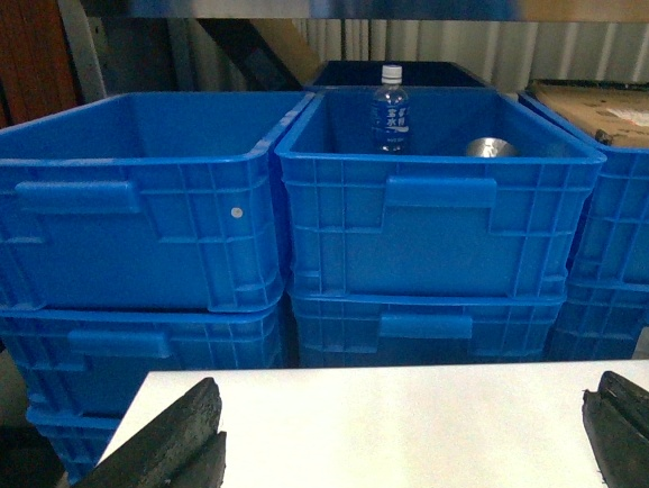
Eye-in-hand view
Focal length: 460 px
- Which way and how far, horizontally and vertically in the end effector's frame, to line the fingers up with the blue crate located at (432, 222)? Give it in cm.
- Right 5.6 cm, then down 10.9 cm
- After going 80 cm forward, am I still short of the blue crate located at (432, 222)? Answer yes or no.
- No
